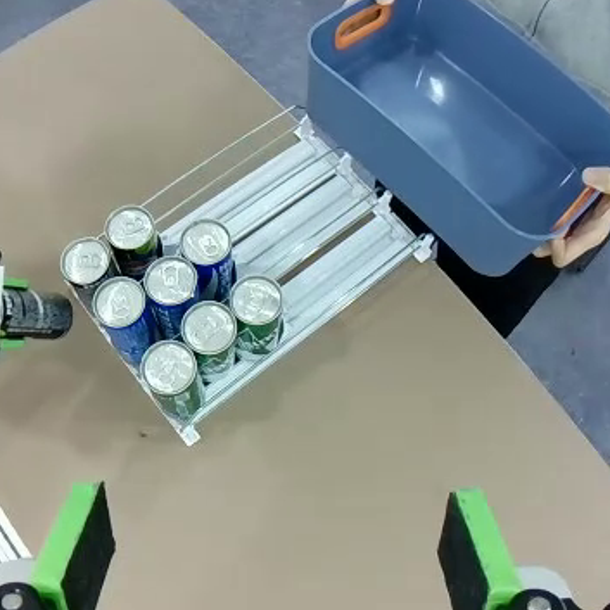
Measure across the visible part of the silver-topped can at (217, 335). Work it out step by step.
True span ~ 4.5 cm
Edges: (193, 348), (236, 326)
Span in the image = sqrt((236 - 193)**2 + (348 - 326)**2) = 48 px
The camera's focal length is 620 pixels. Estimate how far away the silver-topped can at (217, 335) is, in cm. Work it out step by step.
Distance = focal length * true span / span in the image = 620 * 4.5 / 48 = 58.1 cm
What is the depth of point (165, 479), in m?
0.669
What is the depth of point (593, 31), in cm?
52.9
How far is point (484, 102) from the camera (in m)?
0.621
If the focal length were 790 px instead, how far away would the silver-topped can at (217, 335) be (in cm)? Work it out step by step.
Distance = focal length * true span / span in the image = 790 * 4.5 / 48 = 74.1 cm
